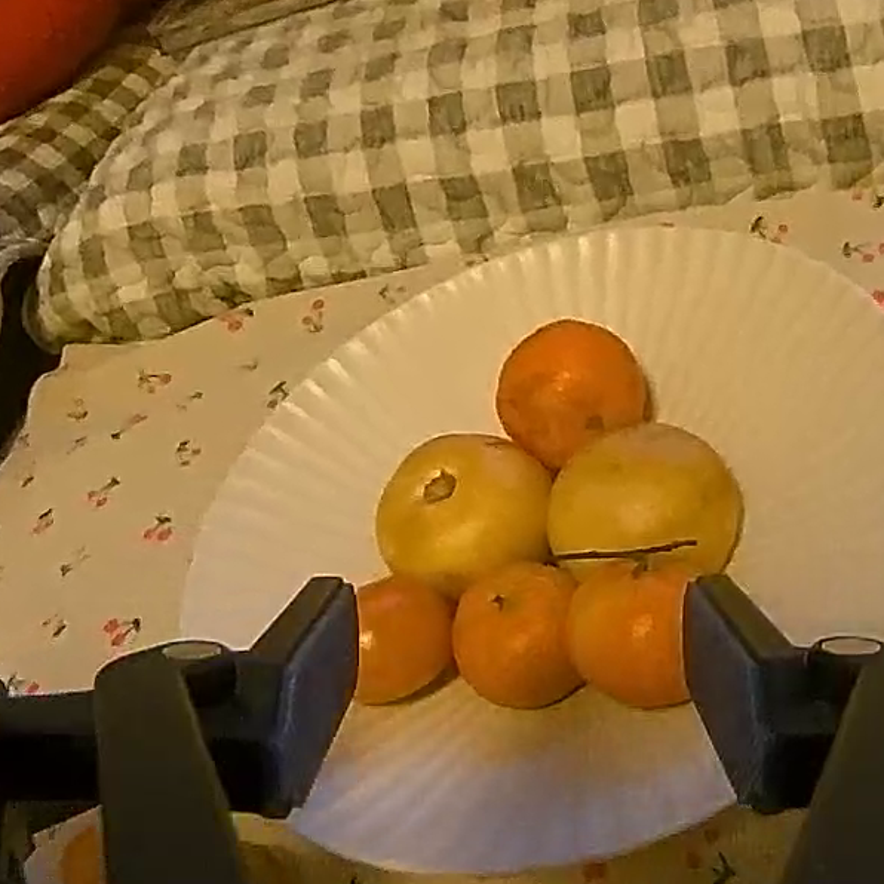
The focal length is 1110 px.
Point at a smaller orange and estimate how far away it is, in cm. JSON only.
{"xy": [510, 619], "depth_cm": 26.1}
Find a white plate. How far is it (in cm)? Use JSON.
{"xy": [758, 344], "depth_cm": 31.3}
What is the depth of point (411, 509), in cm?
29.5
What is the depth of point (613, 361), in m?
0.31
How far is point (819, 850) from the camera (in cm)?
6.4
